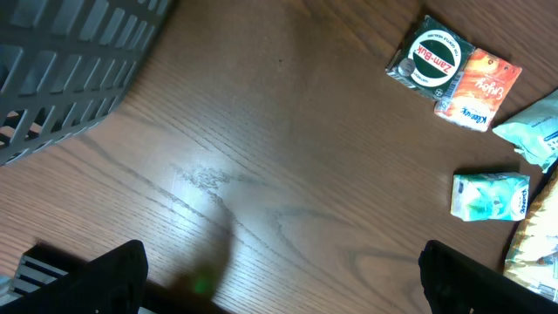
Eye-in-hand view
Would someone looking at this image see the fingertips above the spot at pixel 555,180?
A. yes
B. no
B
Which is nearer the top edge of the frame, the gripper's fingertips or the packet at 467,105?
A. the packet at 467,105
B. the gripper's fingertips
A
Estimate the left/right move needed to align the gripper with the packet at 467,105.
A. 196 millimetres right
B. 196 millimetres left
A
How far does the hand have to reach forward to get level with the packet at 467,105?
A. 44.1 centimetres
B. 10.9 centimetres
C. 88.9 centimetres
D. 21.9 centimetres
D
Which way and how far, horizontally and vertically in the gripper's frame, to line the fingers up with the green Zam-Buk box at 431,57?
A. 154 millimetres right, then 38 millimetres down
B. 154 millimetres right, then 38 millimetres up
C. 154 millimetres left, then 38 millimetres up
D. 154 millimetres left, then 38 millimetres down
B
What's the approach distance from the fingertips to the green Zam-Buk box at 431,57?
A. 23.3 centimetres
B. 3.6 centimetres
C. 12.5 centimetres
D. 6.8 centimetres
A
